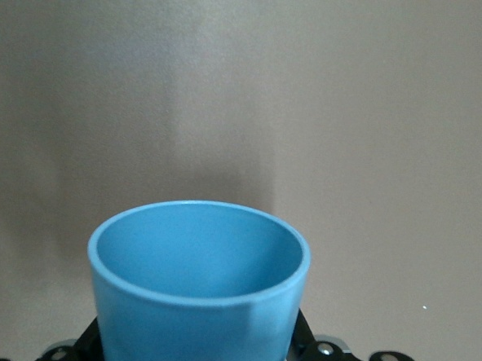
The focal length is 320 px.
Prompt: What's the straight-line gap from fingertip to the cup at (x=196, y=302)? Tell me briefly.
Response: 3.3 inches from the fingertips.

